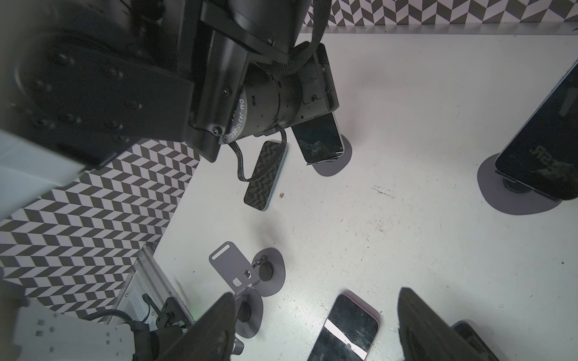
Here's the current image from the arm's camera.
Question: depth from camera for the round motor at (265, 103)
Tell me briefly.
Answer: Measured from the camera, the round motor at (265, 103) is 15.5 cm away.

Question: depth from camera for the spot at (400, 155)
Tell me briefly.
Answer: Measured from the camera, the spot at (400, 155) is 34.0 cm away.

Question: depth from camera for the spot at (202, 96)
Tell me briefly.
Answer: Measured from the camera, the spot at (202, 96) is 12.7 cm away.

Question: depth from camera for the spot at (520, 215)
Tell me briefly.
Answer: Measured from the camera, the spot at (520, 215) is 25.4 cm away.

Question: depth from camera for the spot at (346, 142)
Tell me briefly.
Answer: Measured from the camera, the spot at (346, 142) is 39.1 cm away.

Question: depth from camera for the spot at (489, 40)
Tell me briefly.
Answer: Measured from the camera, the spot at (489, 40) is 32.5 cm away.

